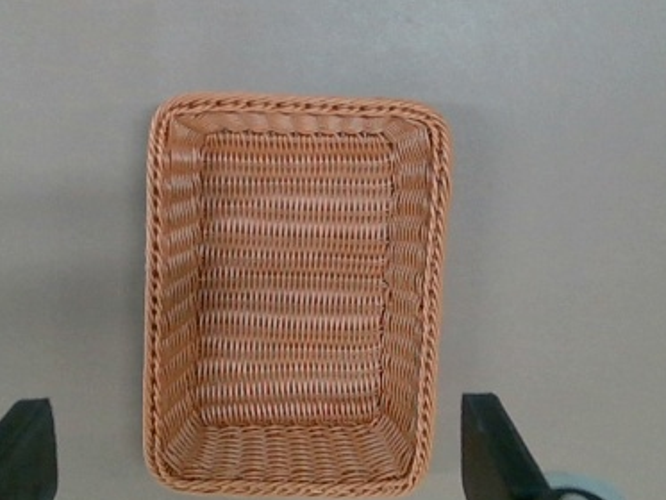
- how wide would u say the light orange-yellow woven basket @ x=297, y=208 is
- Approximately 9.5 inches.
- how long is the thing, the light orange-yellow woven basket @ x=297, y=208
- I make the light orange-yellow woven basket @ x=297, y=208 about 13.5 inches.
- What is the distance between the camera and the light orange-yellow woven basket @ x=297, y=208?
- 24.3 inches, roughly.
